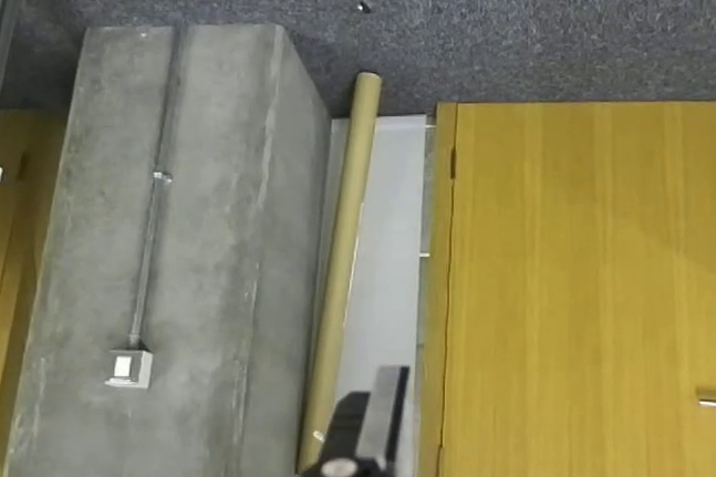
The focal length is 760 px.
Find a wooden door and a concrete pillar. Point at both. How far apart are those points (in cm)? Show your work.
Wooden door: at (599, 291), depth: about 232.0 cm
Concrete pillar: at (211, 235), depth: about 198.0 cm
Offset in the image plane: about 108.3 cm
Depth offset = 232.0 - 198.0 = 34.0 cm
Distance = sqrt(offset in the image plane^2 + depth offset^2) = sqrt(108.3^2 + 34.0^2) = 113.5 cm
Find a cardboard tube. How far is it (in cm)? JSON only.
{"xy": [340, 256], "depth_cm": 231.8}
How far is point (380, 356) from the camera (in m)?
2.387
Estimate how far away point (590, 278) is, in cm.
233.3
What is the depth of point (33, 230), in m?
2.549
